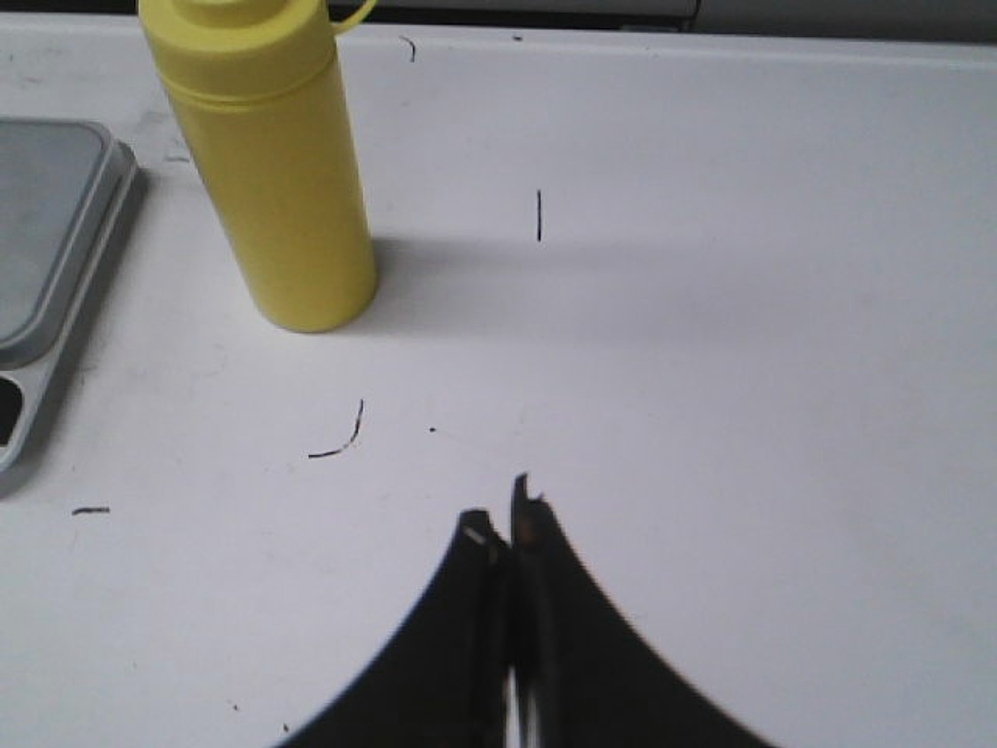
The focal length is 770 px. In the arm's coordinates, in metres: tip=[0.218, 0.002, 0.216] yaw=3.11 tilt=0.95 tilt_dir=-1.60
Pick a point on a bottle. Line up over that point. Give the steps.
Bottle: pixel (246, 66)
Spot straight below the gripper: below the image
Gap right in the image: about -0.082 m
Gap up in the image: about 0.178 m
Image right, in the arm's axes = (cos(yaw), sin(yaw)) = (cos(3.11), sin(3.11)) = (-1.000, 0.032)
Image up, in the arm's axes = (-sin(yaw), cos(yaw)) = (-0.032, -1.000)
Move = gap right * image right + gap up * image up = -0.082 * (-1.000, 0.032) + 0.178 * (-0.032, -1.000) = (0.076, -0.181) m
New position = tip + move = (0.218, 0.002) + (0.076, -0.181) = (0.294, -0.179) m
Distance to move = sqrt(0.076^2 + (-0.181)^2) = 0.196 m
Lined up to begin with (within 0.02 m)? 0.196 >= 0.02, so no
